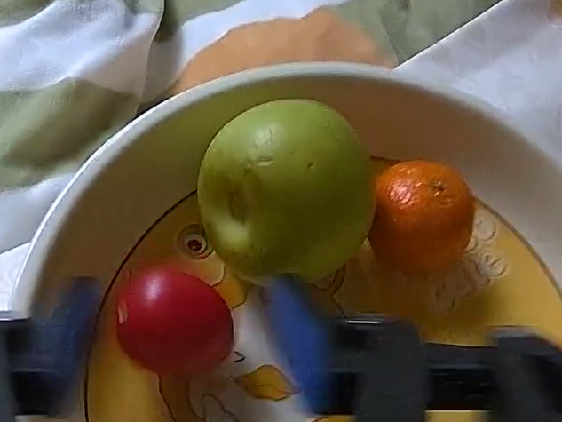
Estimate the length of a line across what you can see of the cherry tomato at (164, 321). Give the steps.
Actual span ~ 2.9 cm
Endpoints: (116, 321), (232, 321)
Span in the image = 232 - 116 = 116 px
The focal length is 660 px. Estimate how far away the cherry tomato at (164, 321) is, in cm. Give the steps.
Depth = focal length * actual span / span in the image = 660 * 2.9 / 116 = 16.5 cm
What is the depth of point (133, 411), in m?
0.168
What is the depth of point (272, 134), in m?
0.169
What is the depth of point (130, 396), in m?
0.171
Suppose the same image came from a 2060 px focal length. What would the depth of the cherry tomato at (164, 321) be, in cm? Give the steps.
Depth = focal length * actual span / span in the image = 2060 * 2.9 / 116 = 51.5 cm
